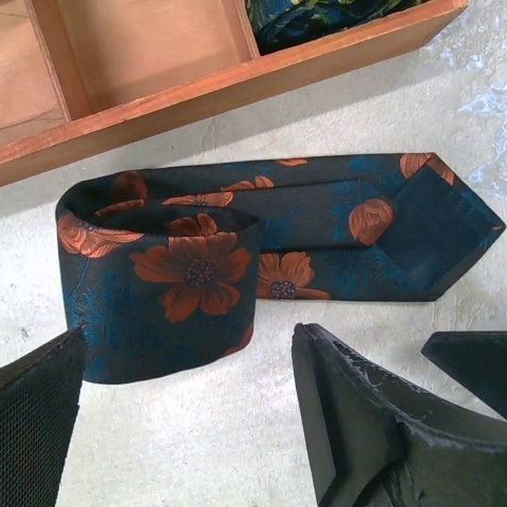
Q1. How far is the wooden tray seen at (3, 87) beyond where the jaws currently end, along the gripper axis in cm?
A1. 14.3 cm

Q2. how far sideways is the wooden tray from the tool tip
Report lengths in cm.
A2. left by 10.5 cm

